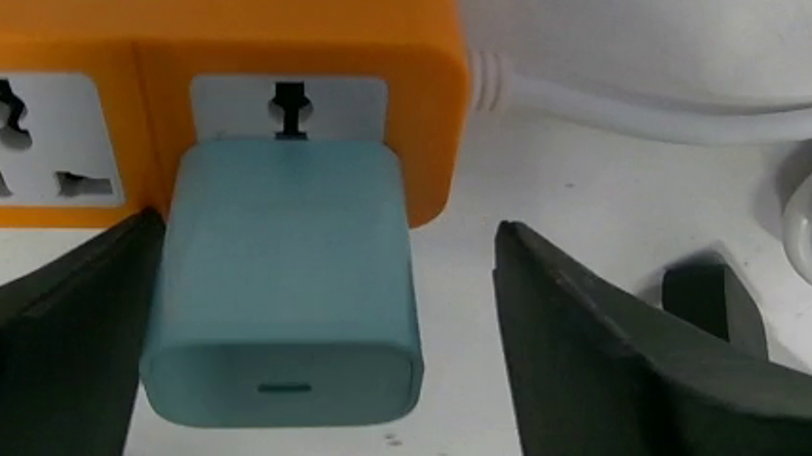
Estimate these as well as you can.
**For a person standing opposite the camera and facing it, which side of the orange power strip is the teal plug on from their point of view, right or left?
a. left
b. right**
a. left

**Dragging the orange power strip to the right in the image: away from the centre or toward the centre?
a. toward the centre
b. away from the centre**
a. toward the centre

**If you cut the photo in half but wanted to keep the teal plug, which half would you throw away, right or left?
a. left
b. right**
b. right

